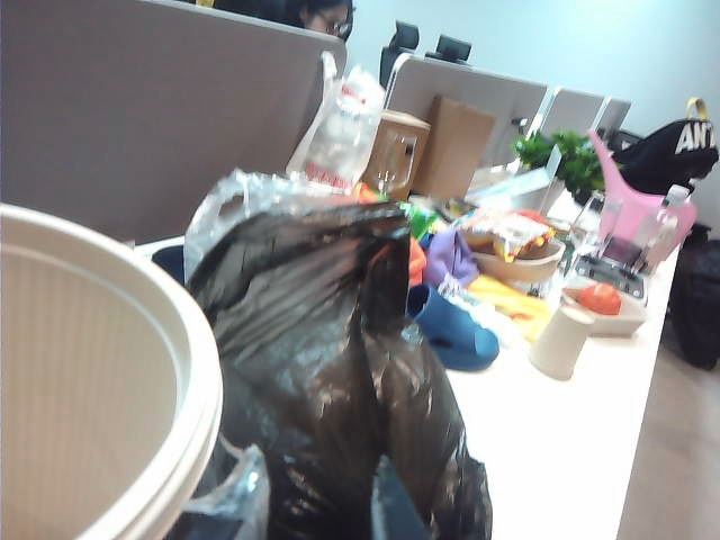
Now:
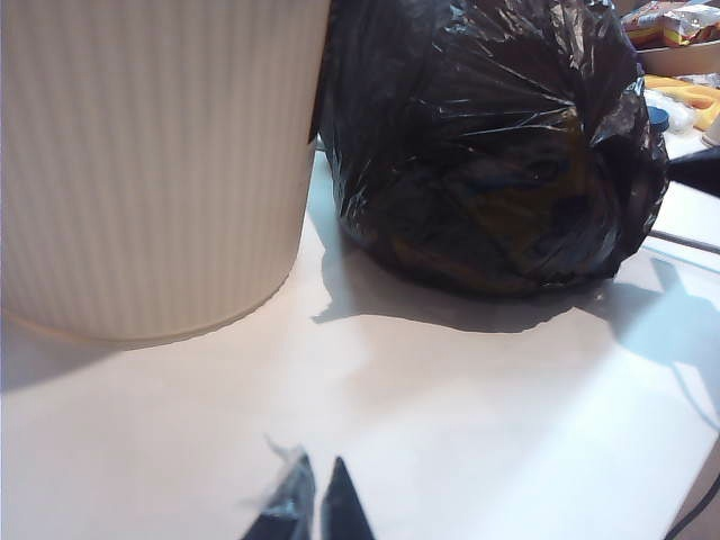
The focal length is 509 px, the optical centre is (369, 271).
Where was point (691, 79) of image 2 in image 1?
[518, 286]
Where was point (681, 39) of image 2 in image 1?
[507, 255]
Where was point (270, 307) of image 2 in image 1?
out of view
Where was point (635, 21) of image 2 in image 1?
[470, 229]
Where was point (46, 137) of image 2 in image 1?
out of view
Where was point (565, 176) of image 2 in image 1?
out of view
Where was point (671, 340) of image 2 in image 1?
out of view
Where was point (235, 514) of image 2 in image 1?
out of view
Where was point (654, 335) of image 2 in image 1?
out of view
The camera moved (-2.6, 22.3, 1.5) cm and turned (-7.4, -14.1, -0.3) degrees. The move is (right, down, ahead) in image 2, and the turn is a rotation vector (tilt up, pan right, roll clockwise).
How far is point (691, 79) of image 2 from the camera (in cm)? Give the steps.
In image 1: (518, 286)
Lens distortion: small
Without the rotation = (518, 286) rotated by (7.4, 14.1, 0.3) degrees = (669, 219)
Disparity in y = 219 - 79 = 140 px
Pixels from centre = 219 - 271 = -52 px
Depth = (focal length · move down - pixels from centre · move ahead) / disparity = (509 · 22.3 - (-52) · 1.5) / 140 = (11350.7 - (-78)) / 140 = 11428.7 / 140 = 81.6 cm
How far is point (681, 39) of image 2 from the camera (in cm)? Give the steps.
In image 1: (507, 255)
Lens distortion: small
Without the rotation = (507, 255) rotated by (7.4, 14.1, 0.3) degrees = (658, 184)
Disparity in y = 184 - 39 = 145 px
Pixels from centre = 184 - 271 = -87 px
Depth = (focal length · move down - pixels from centre · move ahead) / disparity = (509 · 22.3 - (-87) · 1.5) / 145 = (11350.7 - (-130.5)) / 145 = 11481.2 / 145 = 79.2 cm
